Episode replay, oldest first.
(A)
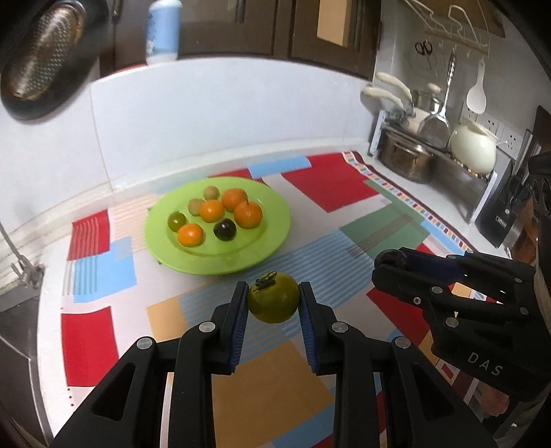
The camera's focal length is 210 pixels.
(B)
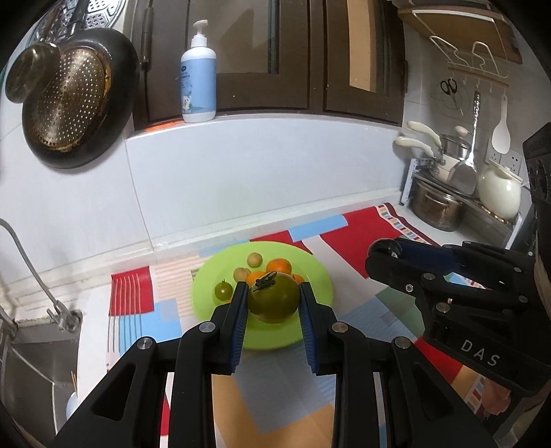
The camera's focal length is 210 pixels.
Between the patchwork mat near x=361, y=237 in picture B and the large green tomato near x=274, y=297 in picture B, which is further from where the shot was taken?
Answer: patchwork mat
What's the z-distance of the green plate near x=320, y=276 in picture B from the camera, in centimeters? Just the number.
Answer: 33.7
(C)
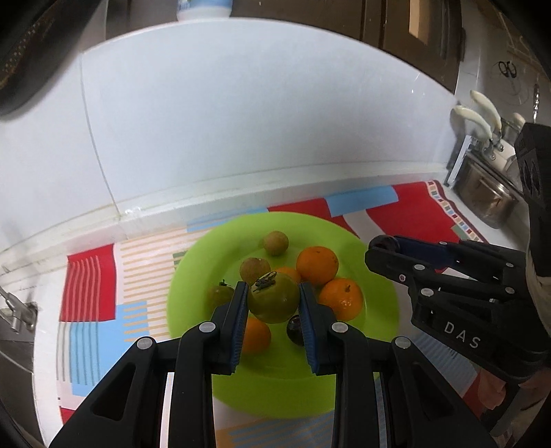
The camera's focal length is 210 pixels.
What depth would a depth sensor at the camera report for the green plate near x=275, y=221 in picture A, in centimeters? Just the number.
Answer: 30.9
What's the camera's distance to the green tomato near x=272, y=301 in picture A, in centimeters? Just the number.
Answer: 10.6
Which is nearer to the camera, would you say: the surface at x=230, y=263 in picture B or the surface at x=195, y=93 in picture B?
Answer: surface at x=195, y=93 in picture B
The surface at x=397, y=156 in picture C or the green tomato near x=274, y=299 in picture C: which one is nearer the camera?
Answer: green tomato near x=274, y=299 in picture C
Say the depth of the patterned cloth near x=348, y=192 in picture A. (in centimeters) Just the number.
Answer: 41.8
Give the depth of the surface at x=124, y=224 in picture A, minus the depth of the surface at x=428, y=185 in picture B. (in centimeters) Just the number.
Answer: -18.9
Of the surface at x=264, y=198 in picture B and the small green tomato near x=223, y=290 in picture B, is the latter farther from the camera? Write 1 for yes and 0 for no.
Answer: 0
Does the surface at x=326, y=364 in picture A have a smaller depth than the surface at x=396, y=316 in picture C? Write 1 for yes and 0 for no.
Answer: 1
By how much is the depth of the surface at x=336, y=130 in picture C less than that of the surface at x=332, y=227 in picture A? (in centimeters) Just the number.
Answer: 7.9
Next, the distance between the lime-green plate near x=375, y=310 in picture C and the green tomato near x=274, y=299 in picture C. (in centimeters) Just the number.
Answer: 12.8
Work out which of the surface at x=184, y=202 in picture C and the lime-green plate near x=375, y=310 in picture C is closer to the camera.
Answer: lime-green plate near x=375, y=310 in picture C
